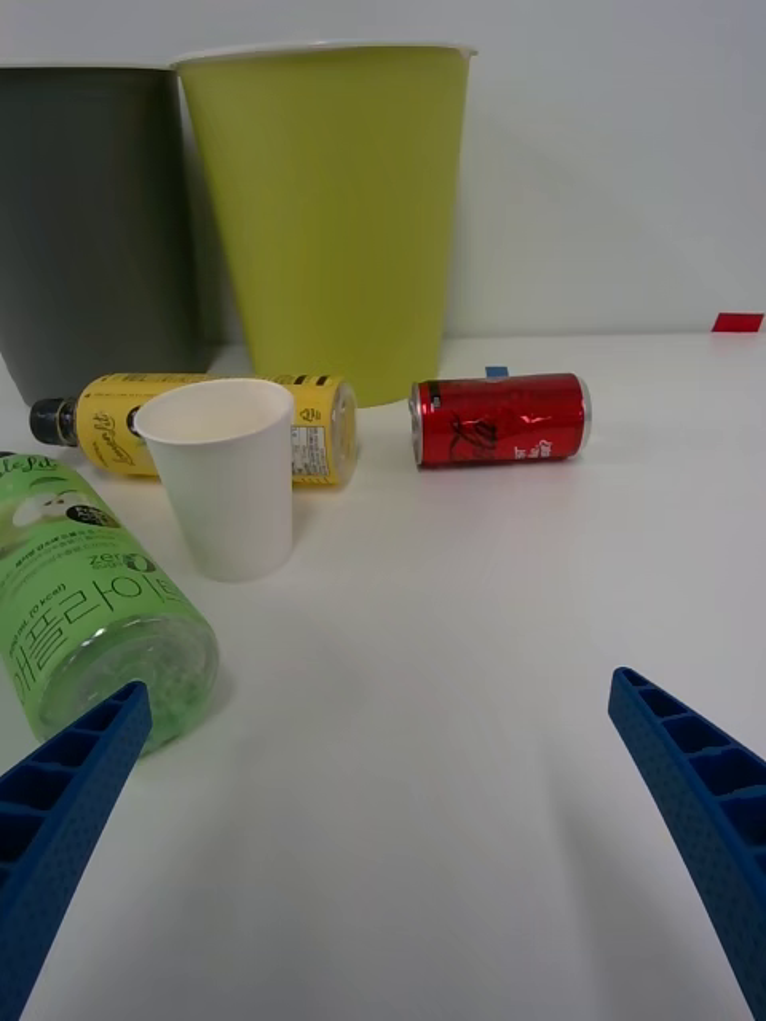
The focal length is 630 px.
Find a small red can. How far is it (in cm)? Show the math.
Pixel: (500, 420)
Edge pixels: (411, 426), (590, 414)
Apparent span = sqrt((590 - 411)**2 + (426 - 414)**2) = 179 px
True span ~ 10.7 cm
Distance = focal length * true span / apparent span = 630 * 10.7 / 179 = 37.7 cm
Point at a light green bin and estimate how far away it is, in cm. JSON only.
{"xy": [334, 208], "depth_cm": 40.0}
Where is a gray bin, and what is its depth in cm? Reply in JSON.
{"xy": [86, 208], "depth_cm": 41.6}
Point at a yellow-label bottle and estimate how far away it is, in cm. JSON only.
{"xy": [110, 423], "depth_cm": 36.8}
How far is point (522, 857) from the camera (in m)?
0.190
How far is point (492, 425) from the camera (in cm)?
37.2
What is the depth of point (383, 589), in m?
0.301
